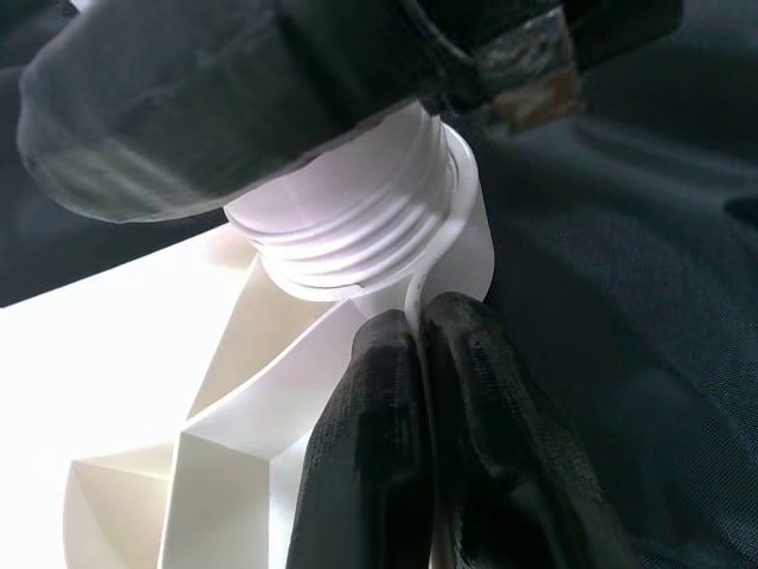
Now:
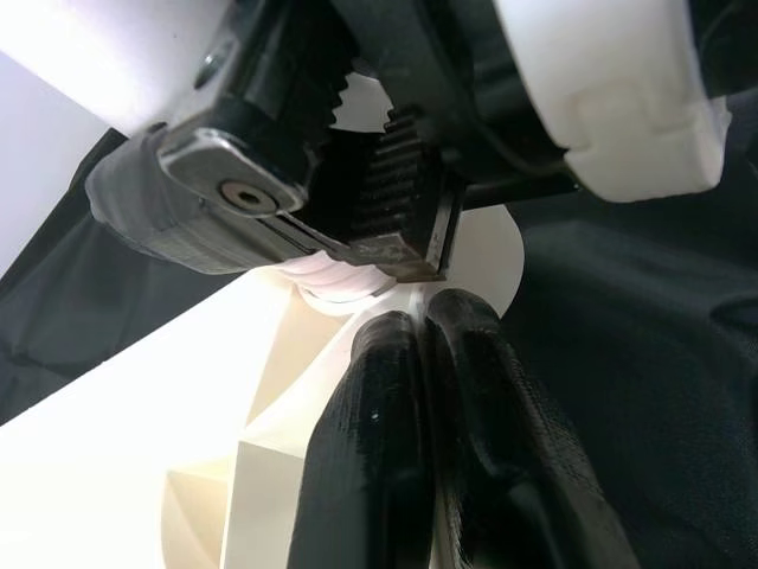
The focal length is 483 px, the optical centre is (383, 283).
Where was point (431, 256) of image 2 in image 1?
moved
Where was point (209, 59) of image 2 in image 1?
out of view
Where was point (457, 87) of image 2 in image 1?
moved
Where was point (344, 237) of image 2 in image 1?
moved
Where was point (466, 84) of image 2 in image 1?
moved
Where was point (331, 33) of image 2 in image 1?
out of view
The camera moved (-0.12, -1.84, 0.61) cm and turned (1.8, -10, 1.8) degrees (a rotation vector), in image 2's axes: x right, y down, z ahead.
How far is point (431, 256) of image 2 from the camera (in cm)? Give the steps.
Same point in image 1: it moved, so can't triangulate
Depth by eye ≈ 7.9 cm
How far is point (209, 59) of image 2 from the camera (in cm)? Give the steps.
Same point in image 1: out of view, so can't triangulate
Depth by eye ≈ 6.3 cm
